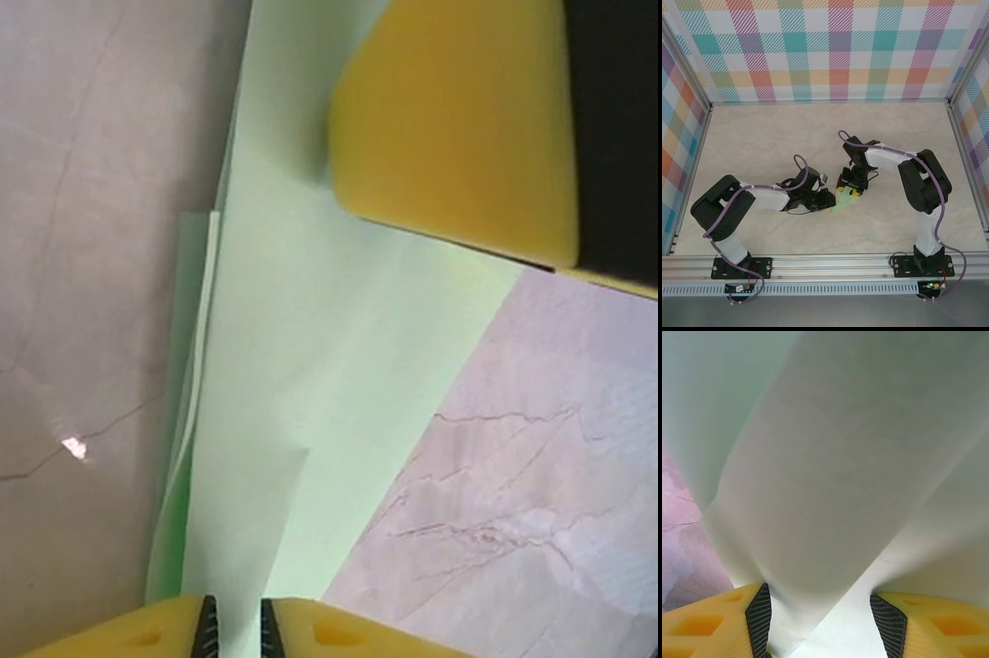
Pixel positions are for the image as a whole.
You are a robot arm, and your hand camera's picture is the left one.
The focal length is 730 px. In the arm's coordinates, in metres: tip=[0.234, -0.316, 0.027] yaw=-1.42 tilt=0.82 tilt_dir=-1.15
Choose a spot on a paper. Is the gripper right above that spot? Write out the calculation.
Paper: pixel (317, 375)
Going straight down, the gripper lands at: (180, 600)
Error right in the image ≈ 0.026 m
Error up in the image ≈ 0.027 m
Image right, in the arm's axes = (cos(yaw), sin(yaw)) = (cos(-1.42), sin(-1.42)) = (0.150, -0.989)
Image up, in the arm's axes = (-sin(yaw), cos(yaw)) = (0.989, 0.150)
Move = error right × image right + error up × image up = 0.026 × (0.150, -0.989) + 0.027 × (0.989, 0.150) = (0.031, -0.022) m
Target = tip + move = (0.234, -0.316) + (0.031, -0.022) = (0.265, -0.338) m
Length of the move = √(0.031² + (-0.022)²) = 0.038 m
Lined up (within 0.02 m)? 0.038 ≥ 0.02, so no
